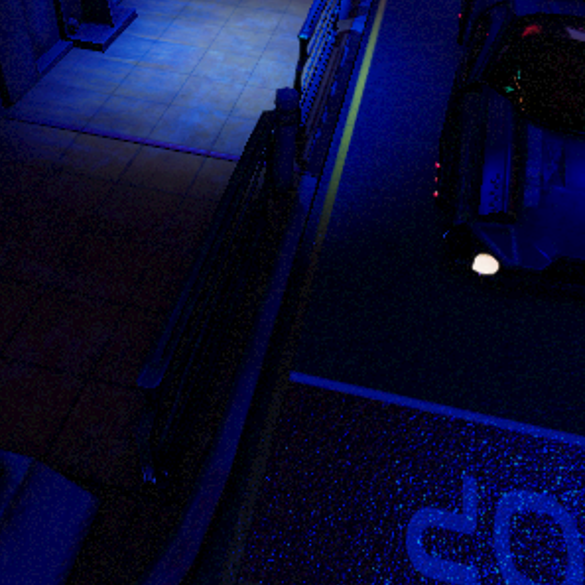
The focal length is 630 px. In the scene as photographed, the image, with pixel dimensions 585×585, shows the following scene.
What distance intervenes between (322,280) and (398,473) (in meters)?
1.82

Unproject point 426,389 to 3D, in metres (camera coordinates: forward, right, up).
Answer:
(5.07, 1.05, -0.72)

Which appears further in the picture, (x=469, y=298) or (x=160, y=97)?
(x=160, y=97)

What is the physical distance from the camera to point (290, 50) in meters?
8.07

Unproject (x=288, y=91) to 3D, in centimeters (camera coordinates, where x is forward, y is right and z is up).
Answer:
(542, -3, 181)

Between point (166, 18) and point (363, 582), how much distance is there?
7.39m

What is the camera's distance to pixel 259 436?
473 centimetres

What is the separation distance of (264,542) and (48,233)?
3200 millimetres

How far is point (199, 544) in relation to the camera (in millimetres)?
4044

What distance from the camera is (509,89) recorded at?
563 cm

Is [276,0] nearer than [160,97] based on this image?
No

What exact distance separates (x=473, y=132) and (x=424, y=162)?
1504mm

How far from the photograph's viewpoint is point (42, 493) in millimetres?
3544

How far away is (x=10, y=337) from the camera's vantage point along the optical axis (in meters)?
4.89

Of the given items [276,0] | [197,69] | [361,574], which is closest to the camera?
[361,574]

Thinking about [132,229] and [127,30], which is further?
[127,30]

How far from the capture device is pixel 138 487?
13.9 feet

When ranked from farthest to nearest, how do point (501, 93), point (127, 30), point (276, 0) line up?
point (276, 0) → point (127, 30) → point (501, 93)

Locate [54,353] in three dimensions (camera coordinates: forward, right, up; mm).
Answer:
(4827, -1775, -419)

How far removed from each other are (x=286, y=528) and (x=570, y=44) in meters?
4.84

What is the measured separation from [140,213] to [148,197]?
0.75 ft

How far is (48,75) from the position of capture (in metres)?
7.28

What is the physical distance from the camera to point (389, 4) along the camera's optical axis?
9.65m
